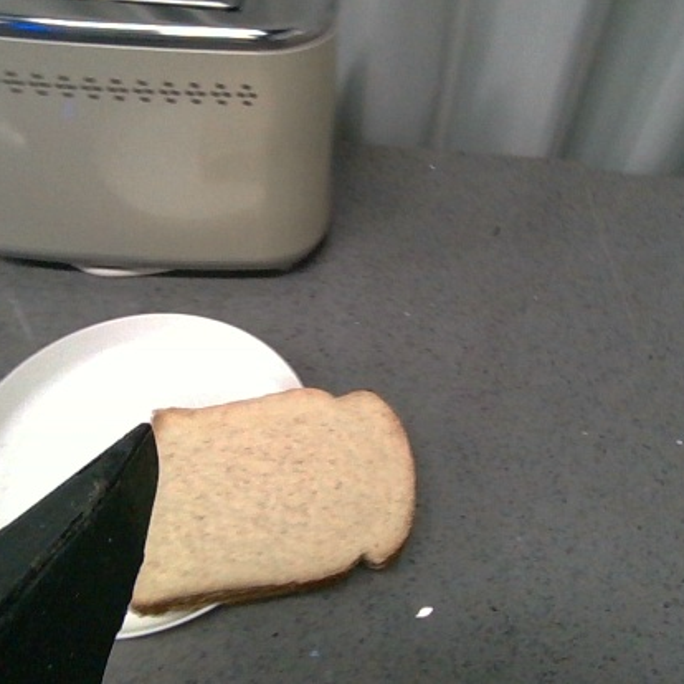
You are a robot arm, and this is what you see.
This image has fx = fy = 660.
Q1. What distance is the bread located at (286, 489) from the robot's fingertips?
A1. 9.3 inches.

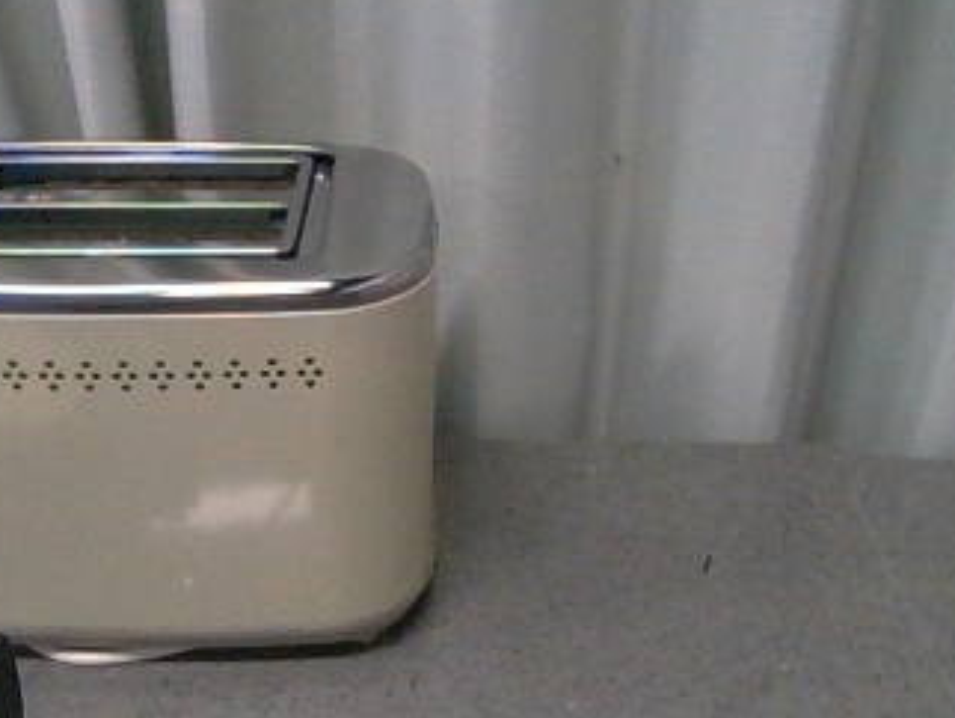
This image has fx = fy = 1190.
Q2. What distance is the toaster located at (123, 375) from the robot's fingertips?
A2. 13.7 inches.

